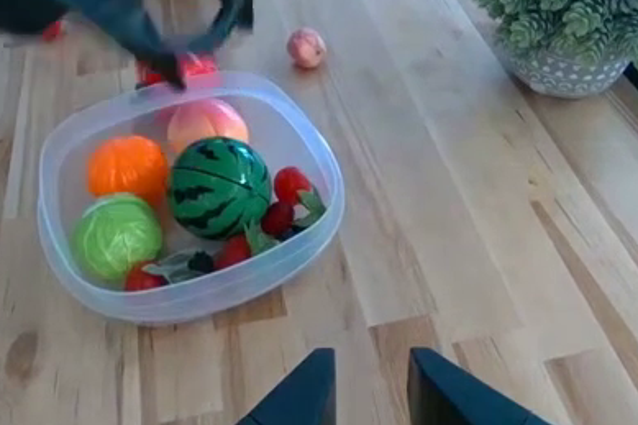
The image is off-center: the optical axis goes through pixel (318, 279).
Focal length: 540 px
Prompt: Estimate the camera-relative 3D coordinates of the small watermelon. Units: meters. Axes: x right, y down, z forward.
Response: (-0.058, -0.057, 0.294)

